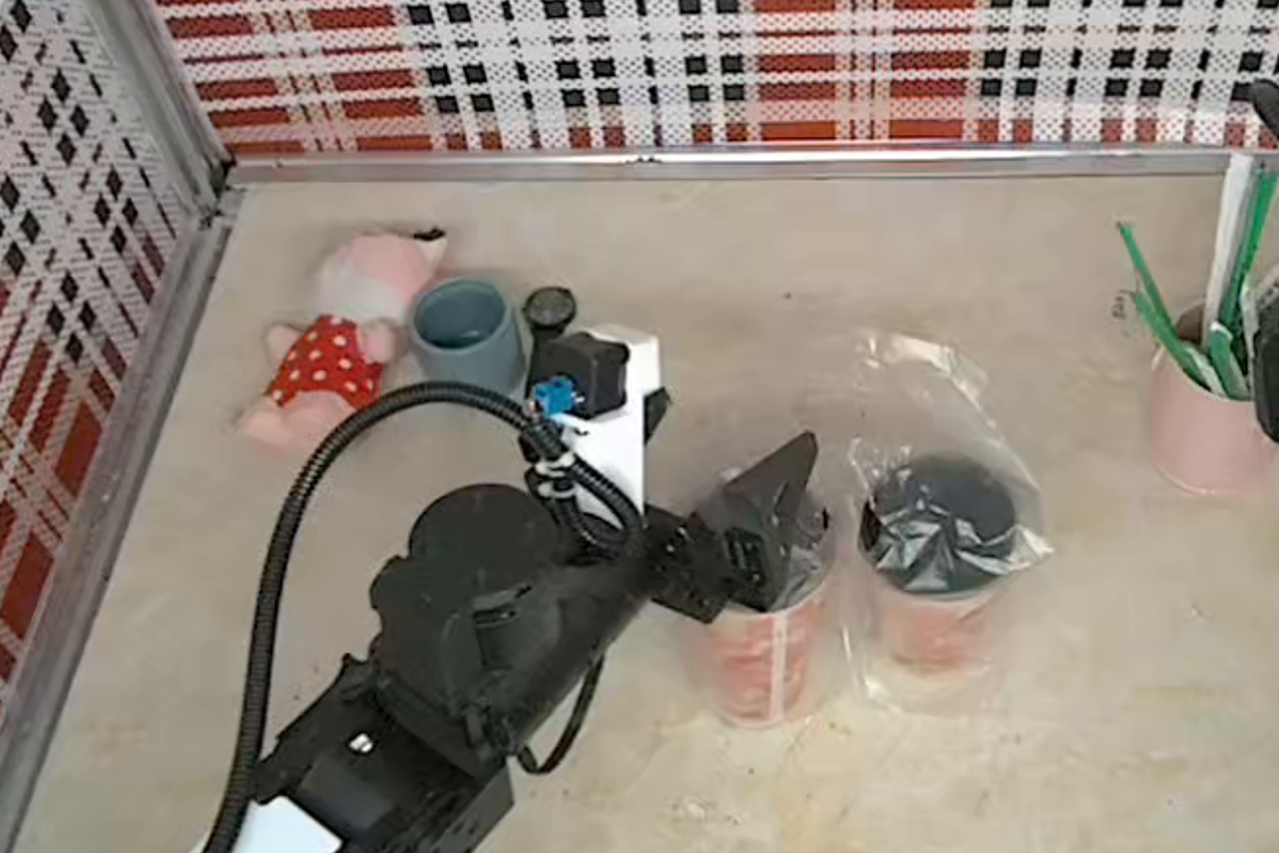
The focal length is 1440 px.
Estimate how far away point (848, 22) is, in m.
1.192
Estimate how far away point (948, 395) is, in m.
0.789
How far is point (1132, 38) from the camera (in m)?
1.211
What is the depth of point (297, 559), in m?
0.635
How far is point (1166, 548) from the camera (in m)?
1.009
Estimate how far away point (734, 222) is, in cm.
127.5
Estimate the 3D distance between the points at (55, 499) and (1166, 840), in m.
0.814
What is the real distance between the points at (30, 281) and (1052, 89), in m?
0.817
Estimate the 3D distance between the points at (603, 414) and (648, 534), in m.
0.065
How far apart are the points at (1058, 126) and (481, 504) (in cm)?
81.6
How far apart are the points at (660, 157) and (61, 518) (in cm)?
55.3
